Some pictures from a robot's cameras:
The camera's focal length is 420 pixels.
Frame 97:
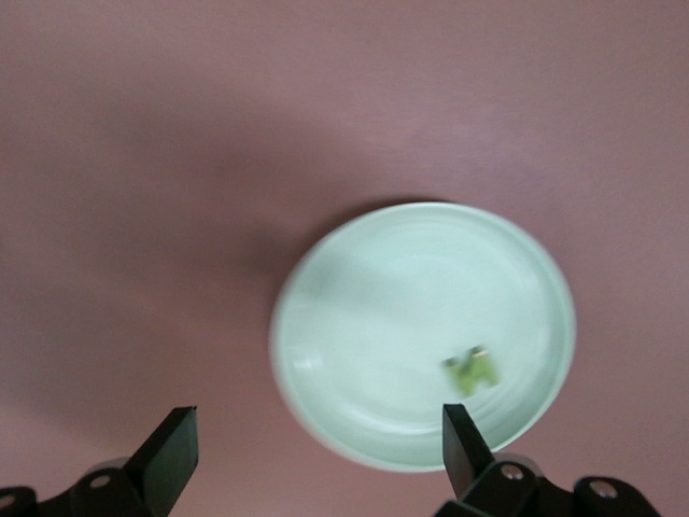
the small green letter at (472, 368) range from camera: 29.8 cm
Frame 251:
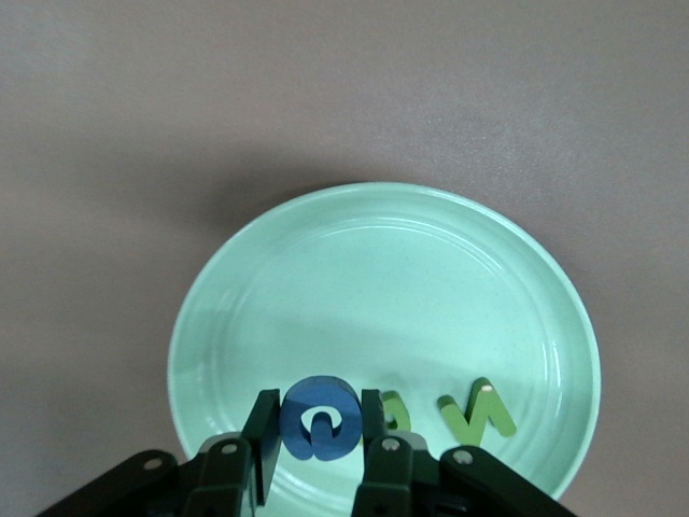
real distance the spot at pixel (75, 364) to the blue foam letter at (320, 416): 16.2 cm
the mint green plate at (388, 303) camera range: 20.3 cm
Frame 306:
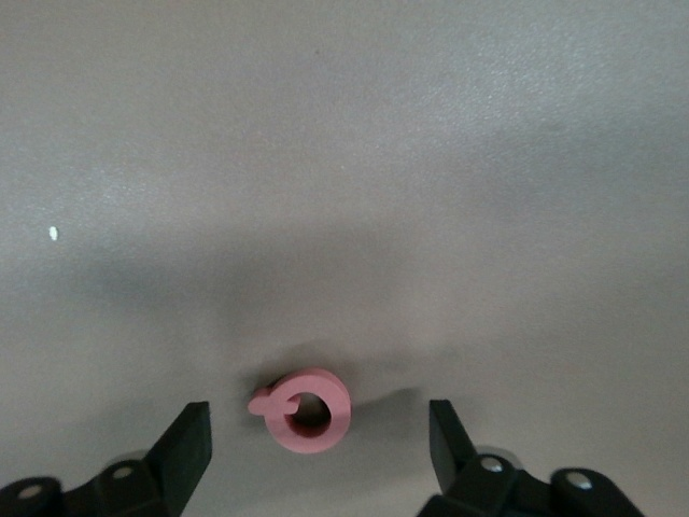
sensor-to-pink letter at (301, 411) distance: 16.6 cm
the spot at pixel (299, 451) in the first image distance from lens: 33.0 cm
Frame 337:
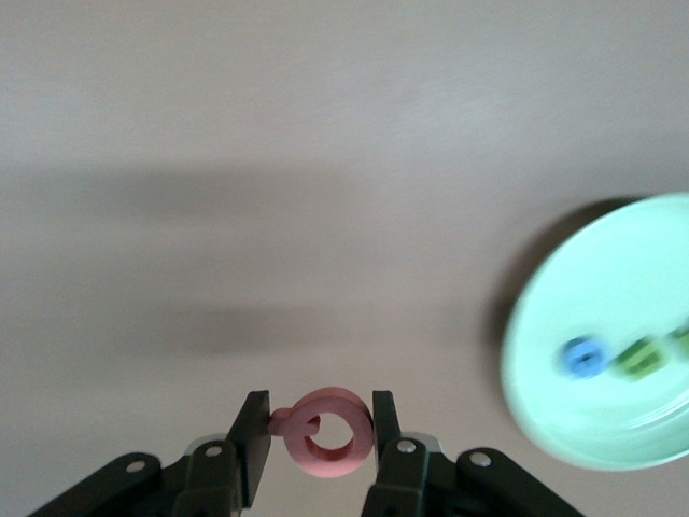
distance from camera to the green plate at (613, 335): 29.5 cm
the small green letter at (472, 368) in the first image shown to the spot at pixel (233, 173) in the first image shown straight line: 21.4 cm
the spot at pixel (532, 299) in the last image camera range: 28.2 cm
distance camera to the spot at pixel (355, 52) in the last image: 24.2 cm
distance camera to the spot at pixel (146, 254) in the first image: 28.9 cm
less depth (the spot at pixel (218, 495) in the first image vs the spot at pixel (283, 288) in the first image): The spot at pixel (283, 288) in the first image
